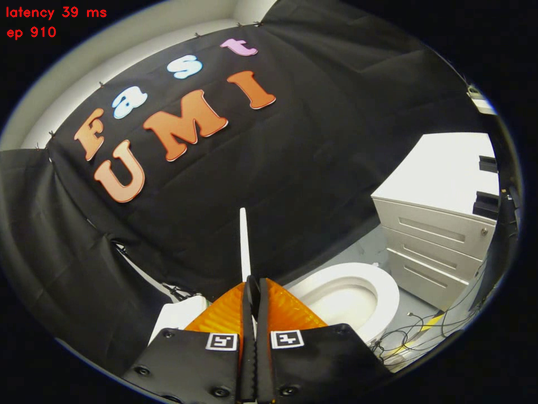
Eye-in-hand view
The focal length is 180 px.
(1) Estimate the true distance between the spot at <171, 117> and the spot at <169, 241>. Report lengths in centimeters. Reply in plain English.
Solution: Close to 86.0 cm.
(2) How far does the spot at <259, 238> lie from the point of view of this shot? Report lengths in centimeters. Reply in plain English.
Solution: It's about 115.0 cm away.
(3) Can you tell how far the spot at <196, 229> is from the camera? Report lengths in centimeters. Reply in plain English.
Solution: About 102.1 cm.
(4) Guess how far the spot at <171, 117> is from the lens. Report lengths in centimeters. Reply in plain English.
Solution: The spot at <171, 117> sits about 80.4 cm away.
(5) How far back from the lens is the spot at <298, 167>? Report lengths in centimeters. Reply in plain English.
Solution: It's about 109.5 cm away.
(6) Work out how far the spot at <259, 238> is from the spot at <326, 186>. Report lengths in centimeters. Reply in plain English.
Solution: It's about 59.1 cm.
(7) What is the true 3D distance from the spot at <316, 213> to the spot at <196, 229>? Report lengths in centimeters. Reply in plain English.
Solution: Estimated: 78.2 cm.
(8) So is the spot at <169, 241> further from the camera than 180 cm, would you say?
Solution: no
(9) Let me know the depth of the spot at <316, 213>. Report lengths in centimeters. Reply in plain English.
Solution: Around 122.1 cm.
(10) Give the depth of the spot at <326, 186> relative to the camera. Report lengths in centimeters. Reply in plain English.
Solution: Depth: 118.9 cm.
